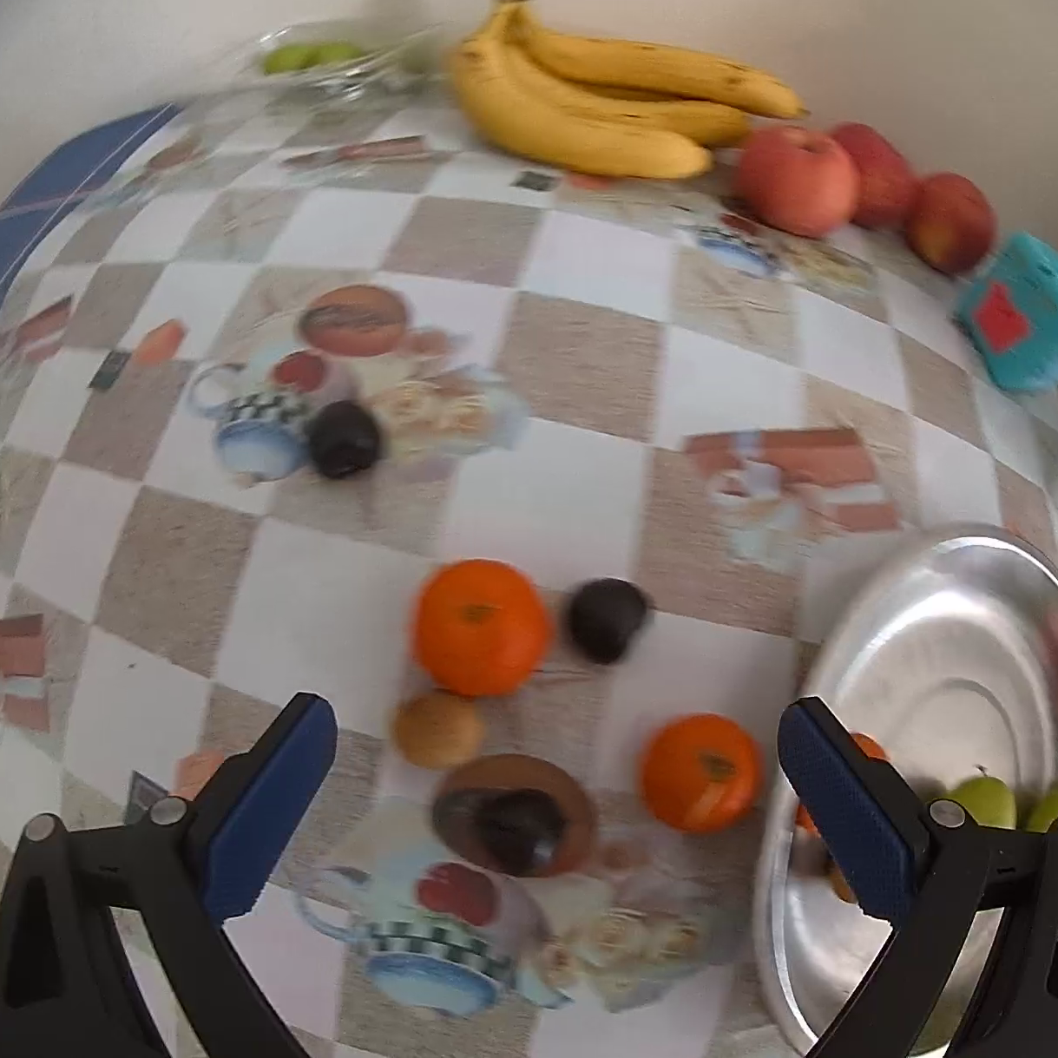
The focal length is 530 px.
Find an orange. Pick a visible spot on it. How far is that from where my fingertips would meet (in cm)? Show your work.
Where the fingertips would meet: pixel (551, 680), depth ≈ 13.1 cm
Orange: pixel (483, 628), depth ≈ 13.6 cm
Ahead = object depth − fingertip depth = 13.6 − 13.1 = 0.5 cm
Right of the fingertips ≈ -1.8 cm
Down from the fingertips ≈ -1.2 cm
Total distance = √(ahead² + right² + down²) = √(0.5² + (-1.8)² + (-1.2)²) = 2.2 cm
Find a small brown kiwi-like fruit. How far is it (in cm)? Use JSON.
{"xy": [439, 731], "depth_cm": 13.8}
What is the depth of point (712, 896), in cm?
14.4
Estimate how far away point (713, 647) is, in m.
0.173
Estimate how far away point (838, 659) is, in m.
0.143
